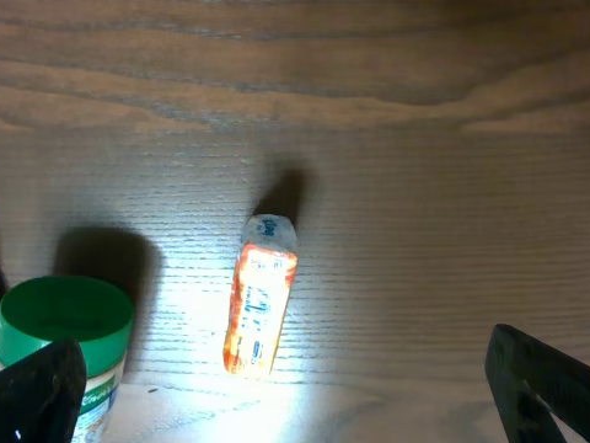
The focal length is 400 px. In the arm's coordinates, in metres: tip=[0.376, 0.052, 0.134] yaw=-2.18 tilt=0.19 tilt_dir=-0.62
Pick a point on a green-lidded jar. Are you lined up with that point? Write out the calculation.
Green-lidded jar: pixel (54, 308)
Going straight down, the gripper lands at: (277, 246)
Error right in the picture ≈ -0.116 m
Error up in the picture ≈ -0.038 m
Picture right, in the arm's axes = (cos(yaw), sin(yaw)) = (cos(-2.18), sin(-2.18)) = (-0.572, -0.820)
Picture up, in the arm's axes = (-sin(yaw), cos(yaw)) = (0.820, -0.572)
Move = error right × picture right + error up × picture up = -0.116 × (-0.572, -0.820) + (-0.038) × (0.820, -0.572) = (0.035, 0.117) m
New position = tip + move = (0.376, 0.052) + (0.035, 0.117) = (0.411, 0.169) m
Distance to move = √(0.035² + 0.117²) = 0.122 m
Lined up (within 0.02 m)? 0.122 ≥ 0.02, so no
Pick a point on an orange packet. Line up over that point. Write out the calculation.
Orange packet: pixel (264, 271)
Going straight down, the gripper lands at: (277, 246)
Error right in the picture ≈ -0.006 m
Error up in the picture ≈ -0.011 m
Picture right, in the arm's axes = (cos(yaw), sin(yaw)) = (cos(-2.18), sin(-2.18)) = (-0.572, -0.820)
Picture up, in the arm's axes = (-sin(yaw), cos(yaw)) = (0.820, -0.572)
Move = error right × picture right + error up × picture up = -0.006 × (-0.572, -0.820) + (-0.011) × (0.820, -0.572) = (-0.006, 0.011) m
New position = tip + move = (0.376, 0.052) + (-0.006, 0.011) = (0.370, 0.063) m
Distance to move = √((-0.006)² + 0.011²) = 0.013 m
Lined up already (within 0.02 m)? 0.013 < 0.02, so yes
